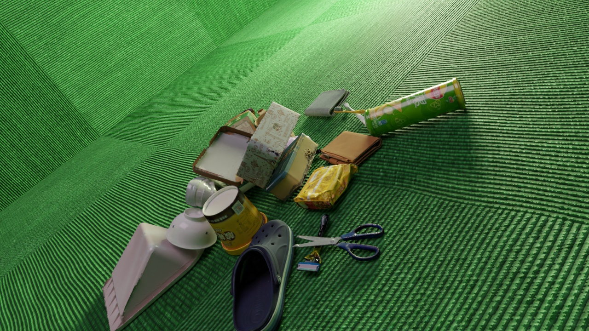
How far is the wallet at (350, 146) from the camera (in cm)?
100.2
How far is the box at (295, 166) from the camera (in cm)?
100.6
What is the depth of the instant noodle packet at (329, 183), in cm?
91.6
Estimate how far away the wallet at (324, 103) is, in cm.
125.8
